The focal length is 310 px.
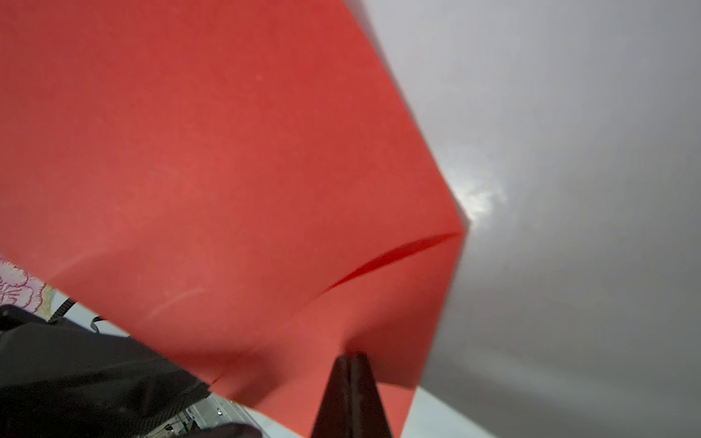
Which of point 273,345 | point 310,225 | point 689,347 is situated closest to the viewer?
point 689,347

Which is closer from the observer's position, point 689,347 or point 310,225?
point 689,347

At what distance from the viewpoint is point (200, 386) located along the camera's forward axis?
123 mm

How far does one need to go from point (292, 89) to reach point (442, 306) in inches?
2.17

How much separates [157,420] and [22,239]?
0.313 feet

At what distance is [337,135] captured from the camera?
5.6 cm

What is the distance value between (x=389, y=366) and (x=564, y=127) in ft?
0.245

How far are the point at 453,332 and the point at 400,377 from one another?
2.8 cm

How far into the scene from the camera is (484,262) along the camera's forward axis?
6.1 centimetres

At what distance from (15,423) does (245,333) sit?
8.3cm

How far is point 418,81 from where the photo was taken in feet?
0.162

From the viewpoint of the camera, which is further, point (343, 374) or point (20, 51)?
point (343, 374)

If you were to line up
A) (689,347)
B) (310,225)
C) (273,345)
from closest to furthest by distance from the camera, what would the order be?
(689,347), (310,225), (273,345)

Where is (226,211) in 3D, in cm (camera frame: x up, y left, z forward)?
(0.2, 2.7, 6.9)

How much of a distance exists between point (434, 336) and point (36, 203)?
0.311ft

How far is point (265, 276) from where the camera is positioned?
3.24 inches

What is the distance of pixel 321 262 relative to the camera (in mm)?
77

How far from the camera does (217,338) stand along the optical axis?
3.90 inches

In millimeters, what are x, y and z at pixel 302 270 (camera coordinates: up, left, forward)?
(-12, 12, 80)

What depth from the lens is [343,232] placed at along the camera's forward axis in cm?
7.0

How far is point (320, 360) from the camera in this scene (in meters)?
0.098

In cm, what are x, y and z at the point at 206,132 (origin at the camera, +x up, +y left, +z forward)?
(1.5, 2.7, 5.7)

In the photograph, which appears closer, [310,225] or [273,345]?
[310,225]
